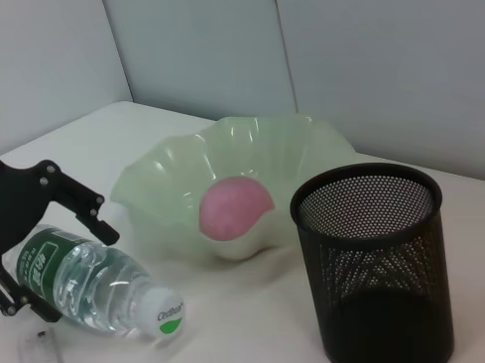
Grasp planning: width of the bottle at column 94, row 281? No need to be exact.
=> Around 6 centimeters.
